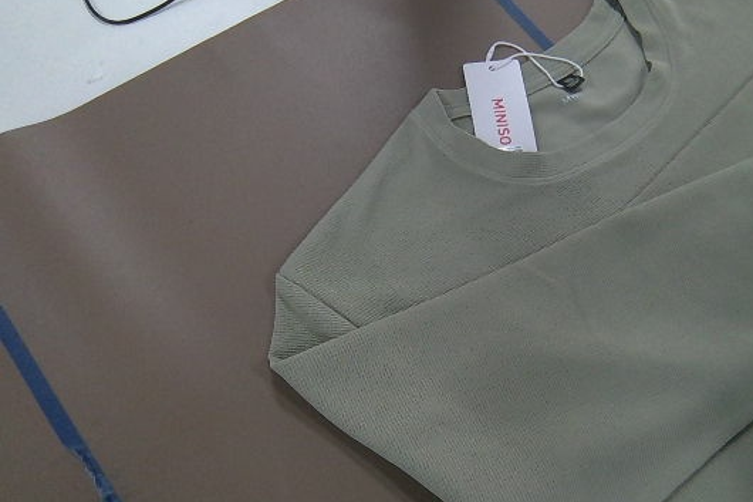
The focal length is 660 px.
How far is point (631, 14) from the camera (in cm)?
49.3
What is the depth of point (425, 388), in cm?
38.5
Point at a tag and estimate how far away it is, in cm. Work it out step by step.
Pixel: (497, 95)
Opposite edges: (472, 112), (528, 102)
Size in pixels = sqrt((528 - 472)^2 + (112 - 102)^2) = 57 px
Actual size ≈ 4.0 cm
Distance = focal length * actual size / size in pixels = 660 * 4.0 / 57 = 46.3 cm
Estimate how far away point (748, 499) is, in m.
0.373
